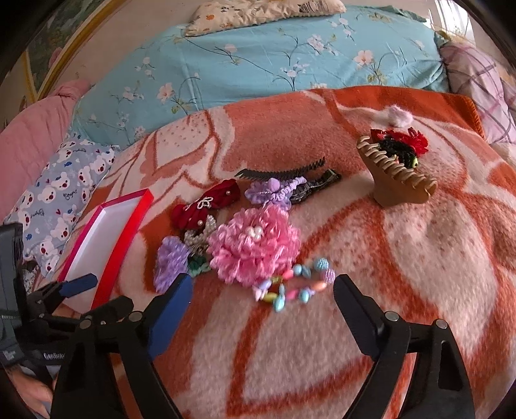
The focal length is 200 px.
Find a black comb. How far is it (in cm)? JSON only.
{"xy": [248, 172], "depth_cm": 29.3}
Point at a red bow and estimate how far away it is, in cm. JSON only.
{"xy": [187, 217], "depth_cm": 28.4}
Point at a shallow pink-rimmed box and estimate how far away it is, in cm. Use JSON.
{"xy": [101, 248], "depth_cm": 28.3}
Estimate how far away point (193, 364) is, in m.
0.129
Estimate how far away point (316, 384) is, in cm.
10.1
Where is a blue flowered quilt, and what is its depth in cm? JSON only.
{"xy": [174, 76], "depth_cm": 41.3}
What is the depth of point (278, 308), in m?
0.151
